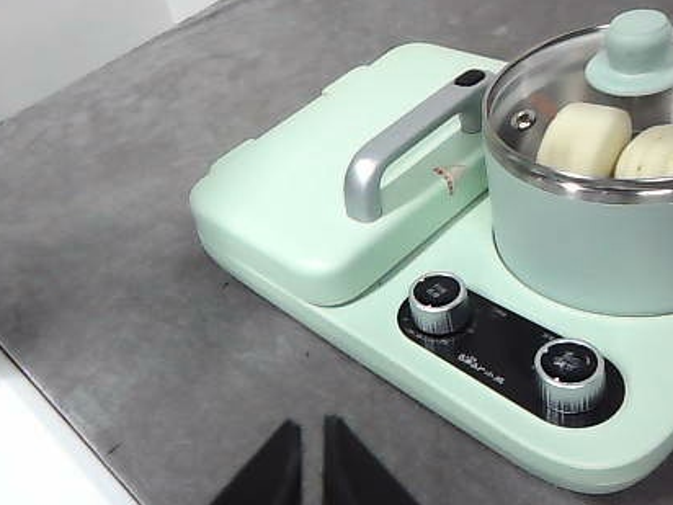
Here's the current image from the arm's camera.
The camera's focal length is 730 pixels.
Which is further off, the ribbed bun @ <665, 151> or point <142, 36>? I'd go with point <142, 36>.
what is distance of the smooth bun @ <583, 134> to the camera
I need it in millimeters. It's about 426 mm away.
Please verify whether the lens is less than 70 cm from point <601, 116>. Yes.
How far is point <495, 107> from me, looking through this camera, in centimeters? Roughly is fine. 43 cm or so.
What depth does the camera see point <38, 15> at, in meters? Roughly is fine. That's 1.48 m.
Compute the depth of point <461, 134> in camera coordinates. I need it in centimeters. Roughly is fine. The camera is 49 cm from point <461, 134>.
